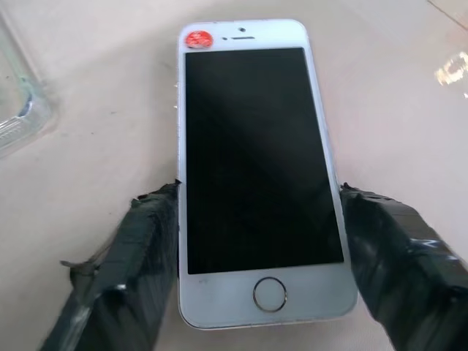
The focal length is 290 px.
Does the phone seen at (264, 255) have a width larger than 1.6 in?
yes
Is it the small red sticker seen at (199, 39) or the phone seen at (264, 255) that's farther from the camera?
the small red sticker
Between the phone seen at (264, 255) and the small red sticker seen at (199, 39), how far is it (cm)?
9.3 cm
